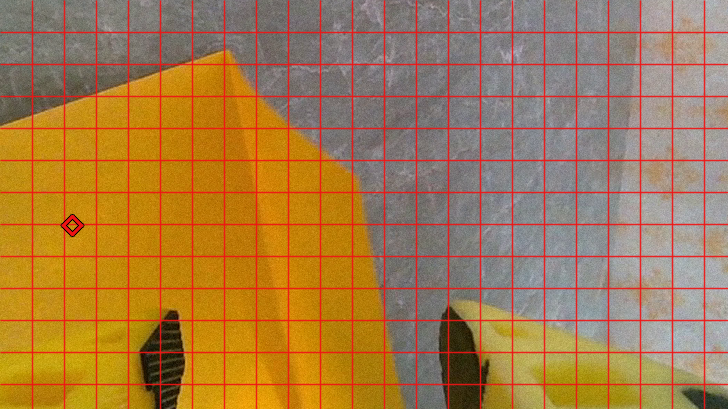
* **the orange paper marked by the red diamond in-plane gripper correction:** left 4.9 centimeters, up 0.5 centimeters
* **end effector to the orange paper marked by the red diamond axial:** 2.3 centimeters
